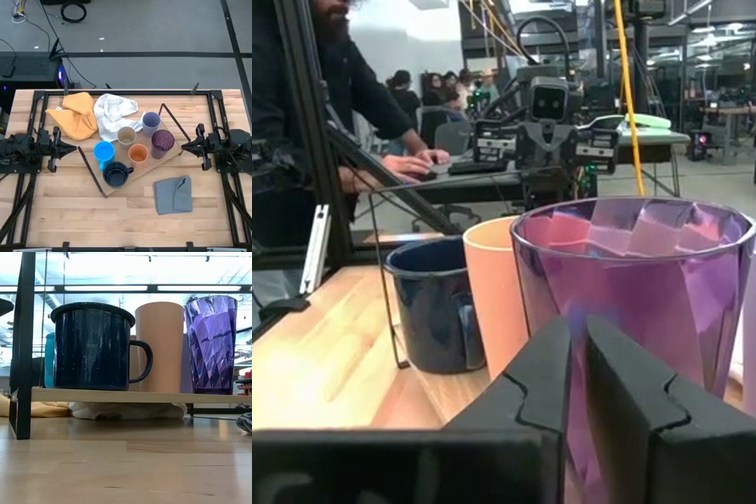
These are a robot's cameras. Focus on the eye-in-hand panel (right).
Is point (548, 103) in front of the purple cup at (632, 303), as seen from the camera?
Nope.
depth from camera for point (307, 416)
Approximately 41.2 cm.
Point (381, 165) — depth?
Approximately 76.2 cm.
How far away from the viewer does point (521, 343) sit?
Approximately 26.5 cm.
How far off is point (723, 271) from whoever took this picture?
Approximately 13.1 cm.
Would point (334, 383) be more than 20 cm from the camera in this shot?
Yep.
